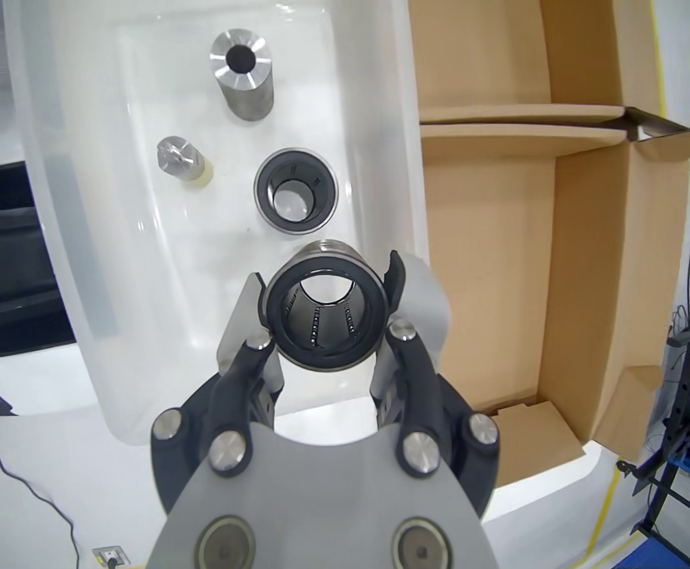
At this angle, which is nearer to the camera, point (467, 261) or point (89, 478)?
point (467, 261)

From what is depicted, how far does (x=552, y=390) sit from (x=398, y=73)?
381 mm

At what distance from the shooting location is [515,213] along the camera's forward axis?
0.263m

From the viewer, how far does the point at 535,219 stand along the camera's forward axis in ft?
0.882

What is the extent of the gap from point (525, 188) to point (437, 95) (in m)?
0.132

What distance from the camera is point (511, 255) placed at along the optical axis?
27.2 centimetres

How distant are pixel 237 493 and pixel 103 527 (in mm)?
912

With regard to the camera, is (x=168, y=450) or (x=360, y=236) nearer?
(x=168, y=450)

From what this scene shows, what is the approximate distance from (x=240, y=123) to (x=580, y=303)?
14.81 inches

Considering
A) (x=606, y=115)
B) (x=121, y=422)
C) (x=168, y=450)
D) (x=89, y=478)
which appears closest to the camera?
(x=168, y=450)

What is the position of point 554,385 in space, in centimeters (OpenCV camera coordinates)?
(26.3, 13.6, 29.8)

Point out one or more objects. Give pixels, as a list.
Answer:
- clear tray (163,281)
- bearing sleeve (324,346)

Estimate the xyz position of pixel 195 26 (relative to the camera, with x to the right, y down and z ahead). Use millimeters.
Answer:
(-113, -195, 188)

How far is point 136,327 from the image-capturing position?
0.710 ft

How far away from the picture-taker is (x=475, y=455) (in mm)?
63

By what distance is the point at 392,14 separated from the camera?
0.408 ft

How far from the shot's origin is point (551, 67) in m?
0.235

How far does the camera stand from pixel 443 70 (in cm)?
22.3
